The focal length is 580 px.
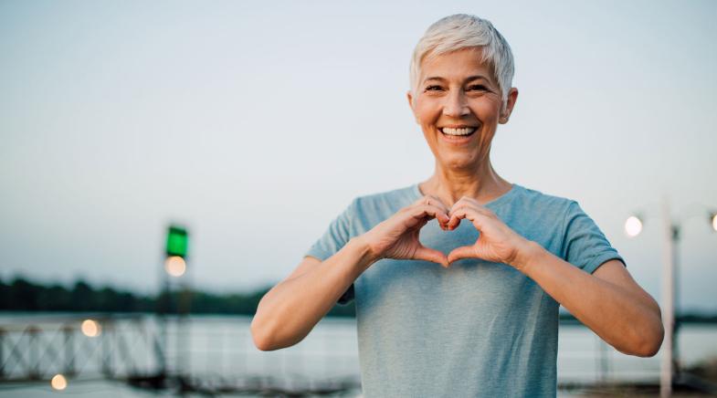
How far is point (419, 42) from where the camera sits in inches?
56.7

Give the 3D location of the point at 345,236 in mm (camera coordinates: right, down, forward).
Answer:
(-34, 102, 1566)

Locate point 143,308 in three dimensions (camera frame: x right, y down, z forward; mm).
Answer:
(-22657, 11618, 61344)

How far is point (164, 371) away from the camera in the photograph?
12.8 metres

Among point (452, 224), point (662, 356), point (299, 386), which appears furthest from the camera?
point (299, 386)

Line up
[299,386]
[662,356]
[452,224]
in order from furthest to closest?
[299,386] → [662,356] → [452,224]

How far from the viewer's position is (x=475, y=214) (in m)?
1.30

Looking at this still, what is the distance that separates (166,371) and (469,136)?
1288 centimetres

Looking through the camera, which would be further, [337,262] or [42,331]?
[42,331]

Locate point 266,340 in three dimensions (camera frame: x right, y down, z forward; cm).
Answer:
(-22, 35, 141)

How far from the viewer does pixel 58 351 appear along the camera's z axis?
12.5m

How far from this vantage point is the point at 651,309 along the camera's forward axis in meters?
1.25

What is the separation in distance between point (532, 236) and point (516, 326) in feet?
0.74

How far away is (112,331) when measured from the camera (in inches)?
522

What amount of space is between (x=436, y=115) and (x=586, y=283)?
20.4 inches

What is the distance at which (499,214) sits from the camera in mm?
1479

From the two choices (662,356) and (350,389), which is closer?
(662,356)

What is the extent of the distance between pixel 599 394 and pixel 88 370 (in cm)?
1097

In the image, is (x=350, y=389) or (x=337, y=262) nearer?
(x=337, y=262)

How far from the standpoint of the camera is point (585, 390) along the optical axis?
12.1m

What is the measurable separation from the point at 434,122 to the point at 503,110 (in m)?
0.19

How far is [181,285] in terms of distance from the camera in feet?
39.5

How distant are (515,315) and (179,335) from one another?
40.6ft
